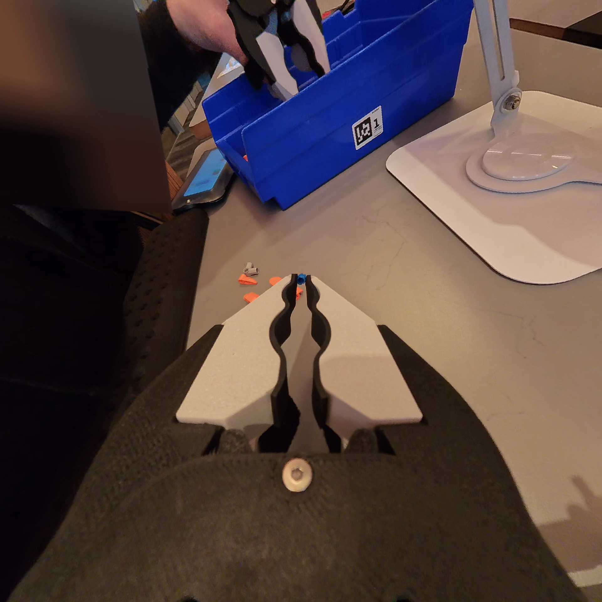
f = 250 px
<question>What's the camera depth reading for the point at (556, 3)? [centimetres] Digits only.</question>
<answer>35.9</answer>
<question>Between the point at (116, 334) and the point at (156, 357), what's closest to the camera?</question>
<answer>point at (156, 357)</answer>
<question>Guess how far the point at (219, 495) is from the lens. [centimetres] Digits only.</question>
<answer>4.6</answer>
